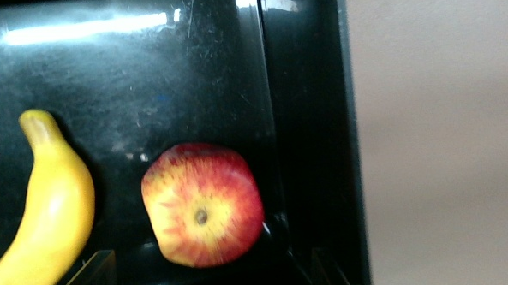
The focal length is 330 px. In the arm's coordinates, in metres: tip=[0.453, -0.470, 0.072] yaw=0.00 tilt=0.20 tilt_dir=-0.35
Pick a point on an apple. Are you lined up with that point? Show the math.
Apple: at (202, 216)
Going straight down, the gripper lands at: (212, 244)
Gap right in the image: about -0.004 m
Gap up in the image: about 0.015 m
Image right, in the arm's axes = (cos(yaw), sin(yaw)) = (cos(0.00), sin(0.00)) = (1.000, 0.000)
Image up, in the arm's axes = (-sin(yaw), cos(yaw)) = (0.000, 1.000)
Move = gap right * image right + gap up * image up = -0.004 * (1.000, 0.000) + 0.015 * (0.000, 1.000) = (-0.004, 0.015) m
Goal = tip + move = (0.453, -0.470) + (-0.004, 0.015) = (0.449, -0.455) m
Length of the move = sqrt((-0.004)^2 + 0.015^2) = 0.016 m
Lined up (within 0.02 m)? 0.016 < 0.02, so yes
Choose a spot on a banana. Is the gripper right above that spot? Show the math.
Banana: at (50, 216)
Going straight down, the gripper lands at: (212, 244)
Gap right in the image: about -0.088 m
Gap up in the image: about 0.012 m
Image right, in the arm's axes = (cos(yaw), sin(yaw)) = (cos(0.00), sin(0.00)) = (1.000, 0.000)
Image up, in the arm's axes = (-sin(yaw), cos(yaw)) = (0.000, 1.000)
Move = gap right * image right + gap up * image up = -0.088 * (1.000, 0.000) + 0.012 * (0.000, 1.000) = (-0.088, 0.012) m
Goal = tip + move = (0.453, -0.470) + (-0.088, 0.012) = (0.365, -0.458) m
Length of the move = sqrt((-0.088)^2 + 0.012^2) = 0.089 m
Lined up (within 0.02 m)? 0.089 >= 0.02, so no
